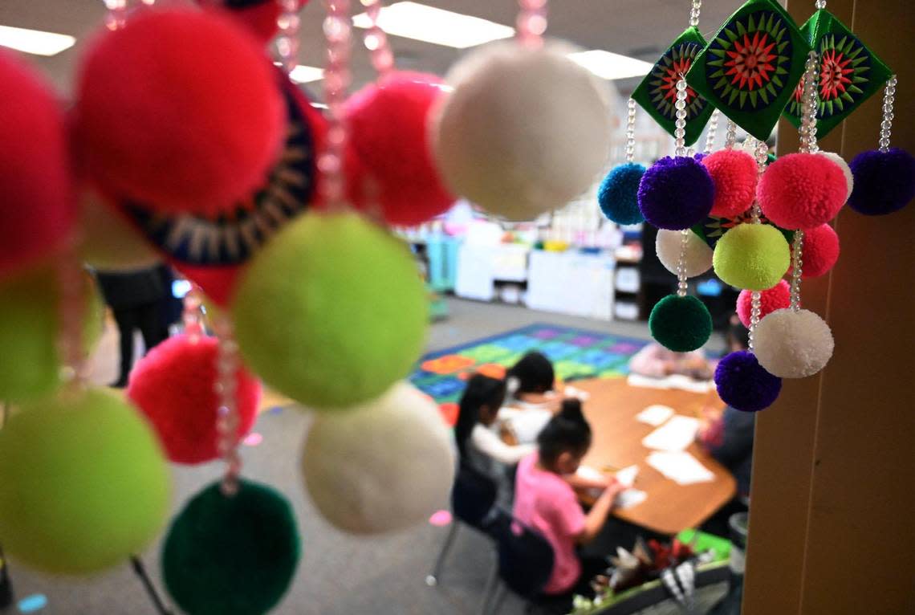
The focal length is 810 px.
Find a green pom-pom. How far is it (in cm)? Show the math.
Pixel: (331, 310)
Edge pixels: (274, 387), (388, 235)
Apparent size = √((388 − 274)² + (387 − 235)²) = 190 px
Real size ≈ 4.8 cm
Distance from the camera = focal length × real size / apparent size = 810 × 4.8 / 190 = 20.5 cm
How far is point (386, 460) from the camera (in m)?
0.26
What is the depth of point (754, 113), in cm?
45.7
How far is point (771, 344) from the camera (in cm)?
49.0
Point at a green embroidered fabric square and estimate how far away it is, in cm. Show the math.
Pixel: (838, 72)
Edge pixels: (824, 136), (843, 24)
Apparent size = √((843 − 824)² + (136 − 24)²) = 114 px
Real size ≈ 7.2 cm
Distance from the camera = focal length × real size / apparent size = 810 × 7.2 / 114 = 51.2 cm
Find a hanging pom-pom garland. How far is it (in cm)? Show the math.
Pixel: (795, 324)
Edge pixels: (790, 376), (815, 52)
Apparent size = √((815 − 790)² + (376 − 52)²) = 325 px
Real size ≈ 19.6 cm
Distance from the camera = focal length × real size / apparent size = 810 × 19.6 / 325 = 48.8 cm
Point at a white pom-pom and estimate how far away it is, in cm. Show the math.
Pixel: (522, 129)
Edge pixels: (439, 169), (607, 87)
Apparent size = √((607 − 439)² + (169 − 87)²) = 187 px
Real size ≈ 5.0 cm
Distance from the camera = focal length × real size / apparent size = 810 × 5.0 / 187 = 21.7 cm
